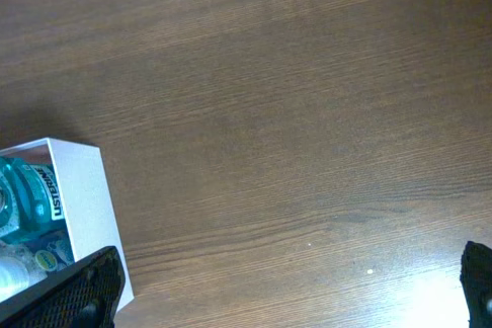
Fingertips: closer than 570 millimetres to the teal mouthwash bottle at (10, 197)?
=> yep
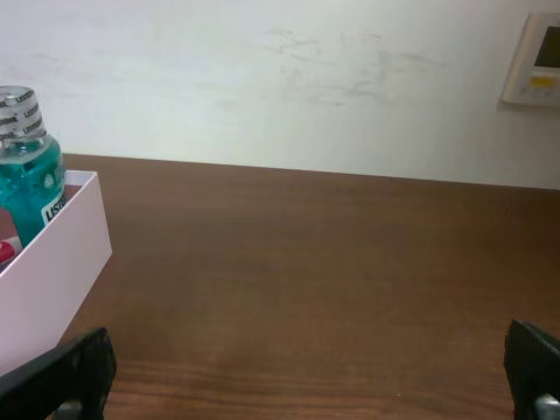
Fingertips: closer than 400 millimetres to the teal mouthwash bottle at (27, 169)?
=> yep
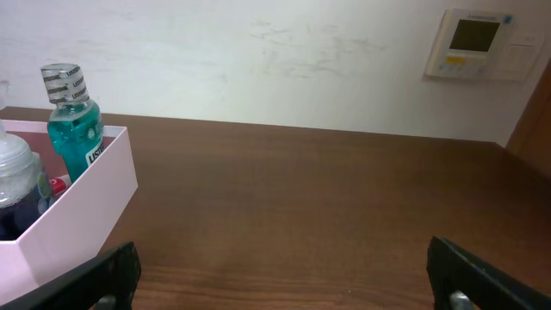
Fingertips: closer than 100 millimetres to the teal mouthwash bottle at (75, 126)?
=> nope
